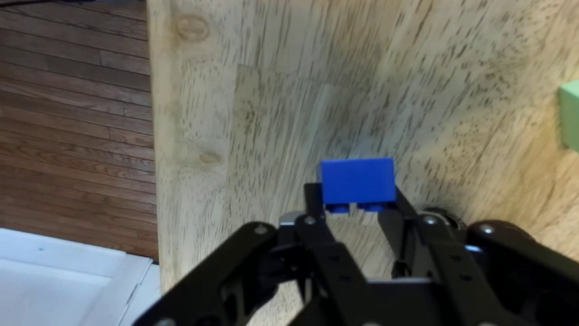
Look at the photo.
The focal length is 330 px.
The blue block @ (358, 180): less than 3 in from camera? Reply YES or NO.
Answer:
NO
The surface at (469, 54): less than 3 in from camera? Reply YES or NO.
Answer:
NO
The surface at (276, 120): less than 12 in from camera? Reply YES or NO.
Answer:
YES
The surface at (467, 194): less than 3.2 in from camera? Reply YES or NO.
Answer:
NO
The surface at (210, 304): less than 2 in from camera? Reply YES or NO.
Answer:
NO
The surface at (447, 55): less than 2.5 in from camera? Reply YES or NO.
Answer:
NO
